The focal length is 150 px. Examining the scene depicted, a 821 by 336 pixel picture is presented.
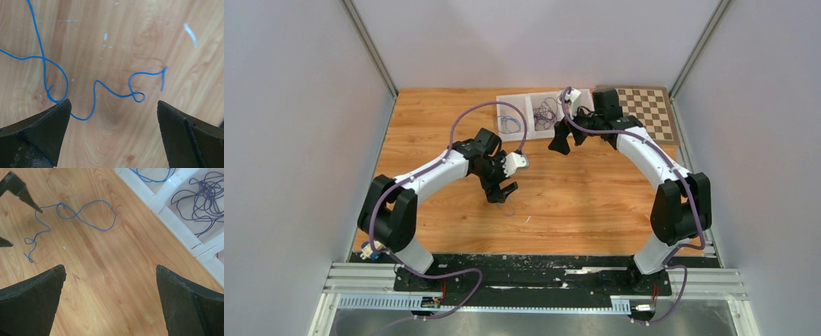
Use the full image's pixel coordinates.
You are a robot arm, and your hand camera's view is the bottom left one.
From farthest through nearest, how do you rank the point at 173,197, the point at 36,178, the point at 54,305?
the point at 36,178 → the point at 173,197 → the point at 54,305

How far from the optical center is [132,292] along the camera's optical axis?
1.022ft

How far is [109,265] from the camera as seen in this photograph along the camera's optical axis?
1.075 feet

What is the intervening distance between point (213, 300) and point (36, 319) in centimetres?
10.0

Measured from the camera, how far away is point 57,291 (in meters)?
0.130

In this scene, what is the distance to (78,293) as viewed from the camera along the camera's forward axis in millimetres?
334

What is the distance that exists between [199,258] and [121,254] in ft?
0.491

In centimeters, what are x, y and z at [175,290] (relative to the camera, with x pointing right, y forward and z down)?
(4.2, 9.8, 2.5)

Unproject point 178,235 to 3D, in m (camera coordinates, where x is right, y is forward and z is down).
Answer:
(0.123, 0.273, -0.031)

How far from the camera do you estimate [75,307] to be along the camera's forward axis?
33.1 cm

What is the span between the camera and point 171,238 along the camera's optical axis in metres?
0.309

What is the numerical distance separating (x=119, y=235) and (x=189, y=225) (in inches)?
5.73

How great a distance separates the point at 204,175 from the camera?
299 millimetres

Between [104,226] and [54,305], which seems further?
[104,226]

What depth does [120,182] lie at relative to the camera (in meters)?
0.347

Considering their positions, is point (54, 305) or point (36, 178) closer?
point (54, 305)

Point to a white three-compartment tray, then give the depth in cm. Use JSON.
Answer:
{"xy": [175, 220], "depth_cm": 26.9}

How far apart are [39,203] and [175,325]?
15.93 inches
